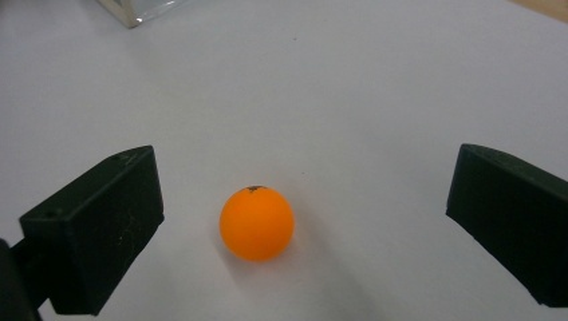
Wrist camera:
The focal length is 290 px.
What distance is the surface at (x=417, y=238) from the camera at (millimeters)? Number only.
169
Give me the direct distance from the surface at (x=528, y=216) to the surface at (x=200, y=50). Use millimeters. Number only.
285
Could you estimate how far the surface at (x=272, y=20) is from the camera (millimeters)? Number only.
309
